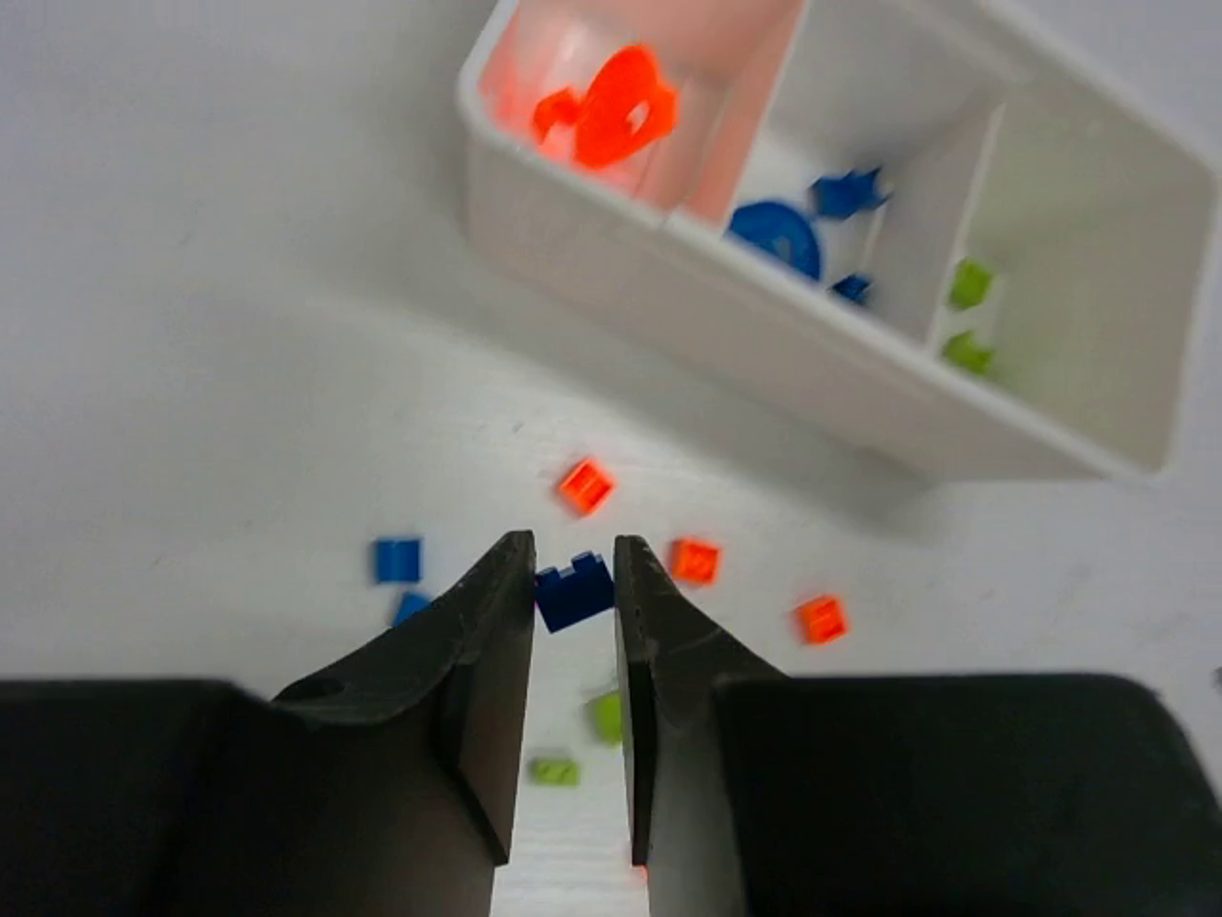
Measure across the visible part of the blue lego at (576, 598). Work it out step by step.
True span ≈ 1.0 cm
Edges: (565, 571), (585, 617)
Span in the image = sqrt((585 - 565)^2 + (617 - 571)^2) = 50 px
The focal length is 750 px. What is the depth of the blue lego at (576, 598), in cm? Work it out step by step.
Depth = focal length * true span / span in the image = 750 * 1.0 / 50 = 15.0 cm
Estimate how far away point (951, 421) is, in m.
0.260
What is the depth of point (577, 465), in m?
0.282
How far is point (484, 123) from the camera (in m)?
0.196
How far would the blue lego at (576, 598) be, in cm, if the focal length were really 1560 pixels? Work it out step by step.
Depth = focal length * true span / span in the image = 1560 * 1.0 / 50 = 31.2 cm
